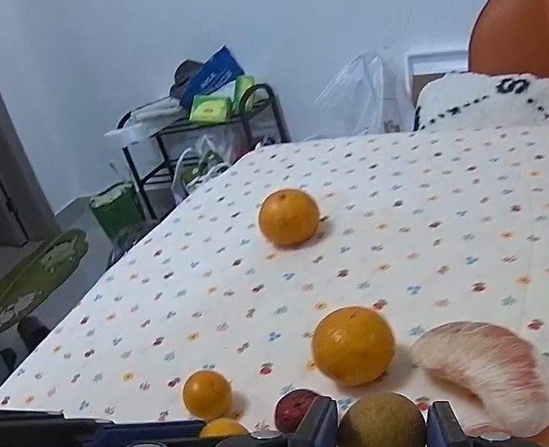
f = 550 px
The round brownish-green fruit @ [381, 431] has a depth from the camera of 119 millimetres.
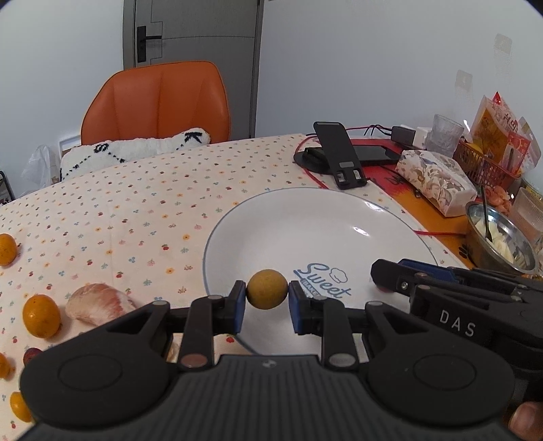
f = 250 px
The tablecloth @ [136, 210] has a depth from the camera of 287 millimetres.
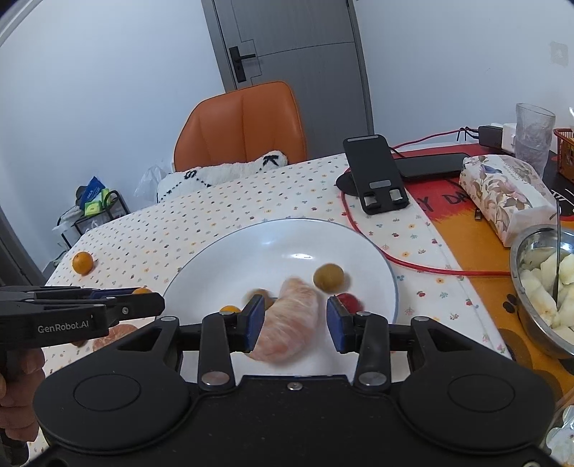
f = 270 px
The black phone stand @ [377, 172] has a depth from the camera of 341 millimetres.
